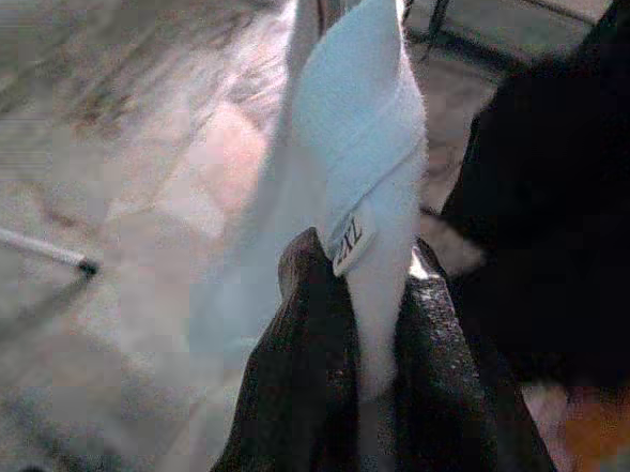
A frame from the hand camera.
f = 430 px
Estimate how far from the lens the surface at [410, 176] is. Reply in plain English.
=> The depth of the surface at [410, 176] is 64 millimetres.
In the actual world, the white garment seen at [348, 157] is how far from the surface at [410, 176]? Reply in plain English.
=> The real-world distance between the white garment seen at [348, 157] and the surface at [410, 176] is approximately 10 millimetres.
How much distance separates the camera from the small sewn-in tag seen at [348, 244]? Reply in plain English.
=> From the viewpoint of this photo, the small sewn-in tag seen at [348, 244] is 65 millimetres away.
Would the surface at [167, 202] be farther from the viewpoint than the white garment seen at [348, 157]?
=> yes
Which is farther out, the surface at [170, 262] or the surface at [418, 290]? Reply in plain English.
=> Between the surface at [170, 262] and the surface at [418, 290], the object deeper in the scene is the surface at [170, 262].
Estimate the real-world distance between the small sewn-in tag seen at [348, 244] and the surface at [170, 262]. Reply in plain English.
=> The distance separating the small sewn-in tag seen at [348, 244] and the surface at [170, 262] is roughly 831 millimetres.
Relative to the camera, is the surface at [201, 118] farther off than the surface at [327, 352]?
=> yes
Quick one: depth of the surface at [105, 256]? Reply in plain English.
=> The surface at [105, 256] appears at a camera distance of 835 millimetres.
